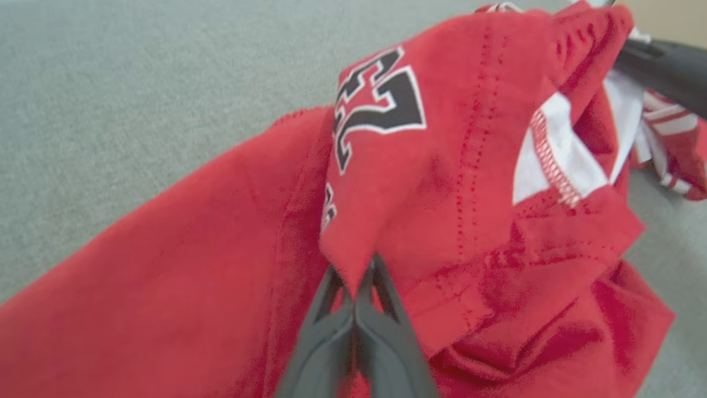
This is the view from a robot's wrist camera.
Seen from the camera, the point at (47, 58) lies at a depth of 20.0 cm.
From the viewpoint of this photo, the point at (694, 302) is 21.8 cm away.
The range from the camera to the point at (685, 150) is 24.6 cm.
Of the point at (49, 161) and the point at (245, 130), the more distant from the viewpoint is the point at (245, 130).
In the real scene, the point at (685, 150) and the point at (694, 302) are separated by 9.3 cm, point to point.
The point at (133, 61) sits 21.0 cm from the camera.
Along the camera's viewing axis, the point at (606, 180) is 14.3 cm out.
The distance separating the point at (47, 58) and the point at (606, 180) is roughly 25.8 cm.
